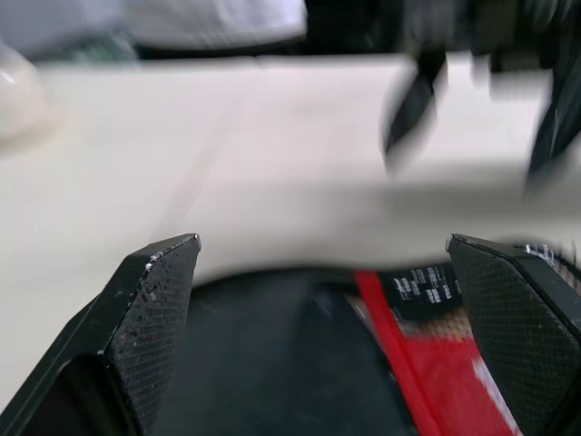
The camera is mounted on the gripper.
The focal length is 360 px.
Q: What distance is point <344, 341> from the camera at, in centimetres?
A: 18.2 centimetres
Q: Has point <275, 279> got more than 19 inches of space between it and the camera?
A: no
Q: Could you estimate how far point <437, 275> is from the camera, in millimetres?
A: 210 millimetres
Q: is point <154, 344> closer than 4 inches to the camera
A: yes
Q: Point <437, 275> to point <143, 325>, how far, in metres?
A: 0.184 metres
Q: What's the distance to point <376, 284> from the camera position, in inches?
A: 8.2 inches
